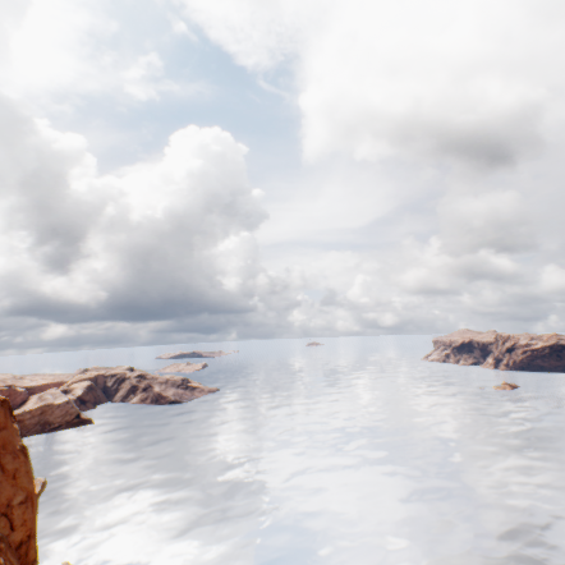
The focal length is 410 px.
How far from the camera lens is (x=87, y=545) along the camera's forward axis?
56973 mm

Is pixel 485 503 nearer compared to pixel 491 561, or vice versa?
pixel 491 561

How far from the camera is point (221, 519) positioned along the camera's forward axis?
60576 mm

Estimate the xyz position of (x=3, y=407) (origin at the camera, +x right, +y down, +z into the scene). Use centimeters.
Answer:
(-3279, 1442, 5404)

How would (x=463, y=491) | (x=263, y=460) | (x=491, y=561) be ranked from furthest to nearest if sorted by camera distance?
1. (x=263, y=460)
2. (x=463, y=491)
3. (x=491, y=561)

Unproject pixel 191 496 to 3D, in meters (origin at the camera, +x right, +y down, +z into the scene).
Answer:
(-13.42, 32.65, 69.06)

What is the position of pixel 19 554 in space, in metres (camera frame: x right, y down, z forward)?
(-27.74, 28.81, 50.43)

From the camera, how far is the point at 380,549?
165 ft

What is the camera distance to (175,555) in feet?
173

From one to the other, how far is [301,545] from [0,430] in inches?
1474

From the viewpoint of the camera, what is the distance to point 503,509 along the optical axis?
5663 centimetres

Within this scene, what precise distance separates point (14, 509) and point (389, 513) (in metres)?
44.8

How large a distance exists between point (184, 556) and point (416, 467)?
40796 mm

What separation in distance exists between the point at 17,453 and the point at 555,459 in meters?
82.5

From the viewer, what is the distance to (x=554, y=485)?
6253 cm

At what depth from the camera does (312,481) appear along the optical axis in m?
71.1

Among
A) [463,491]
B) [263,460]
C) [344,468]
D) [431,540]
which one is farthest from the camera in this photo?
[263,460]

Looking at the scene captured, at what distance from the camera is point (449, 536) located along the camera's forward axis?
169 feet

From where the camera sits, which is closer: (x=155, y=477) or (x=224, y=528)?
(x=224, y=528)

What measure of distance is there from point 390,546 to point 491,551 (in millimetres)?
11145

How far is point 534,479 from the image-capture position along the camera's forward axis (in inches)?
2552

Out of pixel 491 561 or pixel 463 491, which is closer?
pixel 491 561

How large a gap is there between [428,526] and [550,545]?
13525 mm
